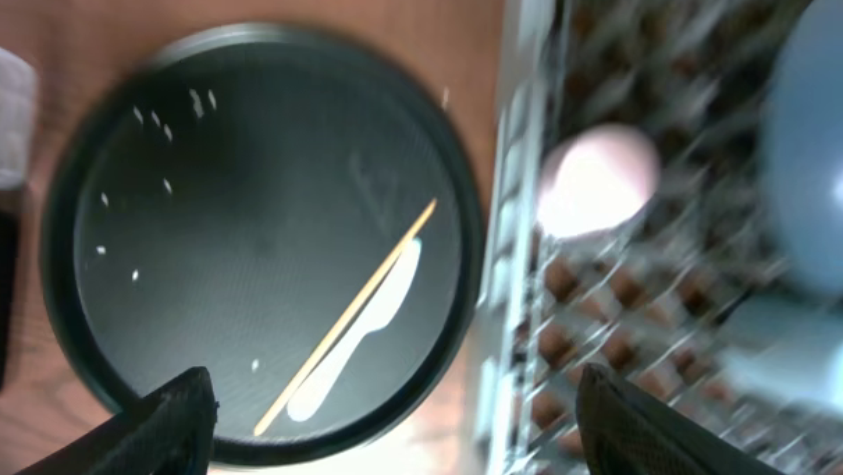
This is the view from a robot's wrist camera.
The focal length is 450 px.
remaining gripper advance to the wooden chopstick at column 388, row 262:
26.2 centimetres
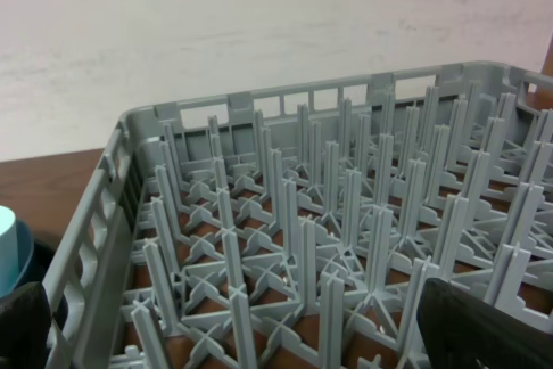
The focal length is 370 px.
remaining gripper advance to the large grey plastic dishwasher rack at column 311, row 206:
28.5 centimetres
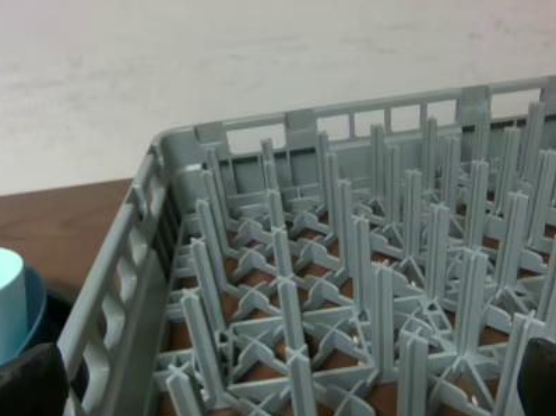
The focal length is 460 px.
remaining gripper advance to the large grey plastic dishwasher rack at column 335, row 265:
26.3 centimetres
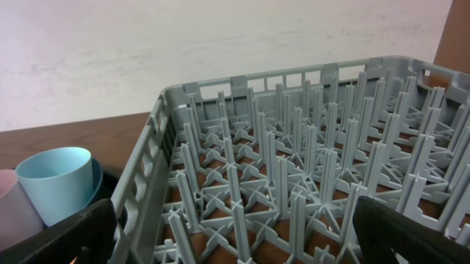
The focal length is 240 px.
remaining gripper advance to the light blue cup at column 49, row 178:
13.6 centimetres
